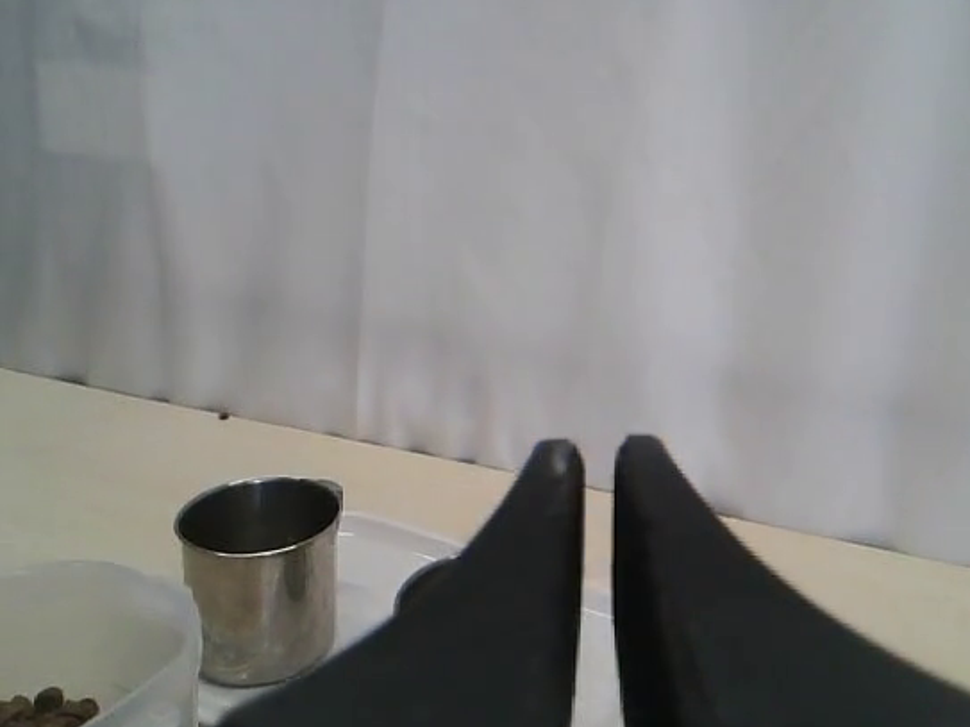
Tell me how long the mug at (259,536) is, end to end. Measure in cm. ~11.1 cm
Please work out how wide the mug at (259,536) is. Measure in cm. ~7.5 cm
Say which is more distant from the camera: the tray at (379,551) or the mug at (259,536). the tray
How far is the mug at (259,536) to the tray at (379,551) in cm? ~11.2 cm
